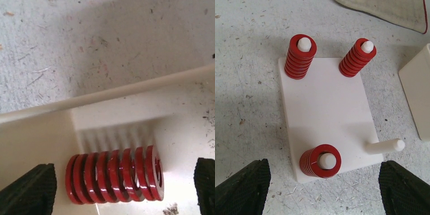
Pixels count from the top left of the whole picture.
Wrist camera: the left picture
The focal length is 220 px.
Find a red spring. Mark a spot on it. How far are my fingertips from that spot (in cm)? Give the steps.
Where the fingertips would meet: pixel (121, 171), depth ≈ 9.6 cm
Red spring: pixel (115, 178), depth ≈ 11.7 cm
Ahead = object depth - fingertip depth = 11.7 - 9.6 = 2.1 cm
Right of the fingertips ≈ -0.3 cm
Down from the fingertips ≈ 1.1 cm
Straight-line distance = √(ahead² + right² + down²) = √(2.1² + (-0.3)² + 1.1²) = 2.4 cm
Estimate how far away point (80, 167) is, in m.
0.13
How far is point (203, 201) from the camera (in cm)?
8.5
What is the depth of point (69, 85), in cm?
14.8
